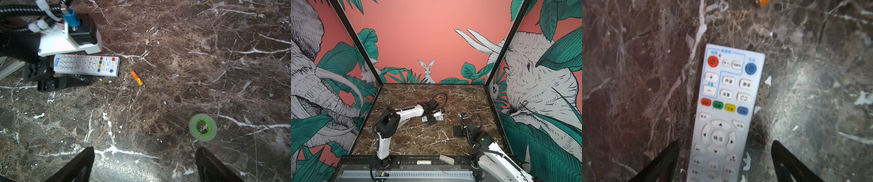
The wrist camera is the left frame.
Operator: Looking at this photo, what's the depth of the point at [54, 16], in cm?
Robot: 14.8 cm
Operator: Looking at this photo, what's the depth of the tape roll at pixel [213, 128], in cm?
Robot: 20.3 cm
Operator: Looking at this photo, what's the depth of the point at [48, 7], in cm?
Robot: 14.0 cm
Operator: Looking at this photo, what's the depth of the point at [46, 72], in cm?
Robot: 17.6 cm
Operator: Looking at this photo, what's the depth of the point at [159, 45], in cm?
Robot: 27.8 cm
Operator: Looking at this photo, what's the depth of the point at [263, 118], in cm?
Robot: 20.8 cm
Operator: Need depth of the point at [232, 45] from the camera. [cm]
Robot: 25.5 cm
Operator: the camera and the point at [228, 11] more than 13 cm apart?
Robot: yes
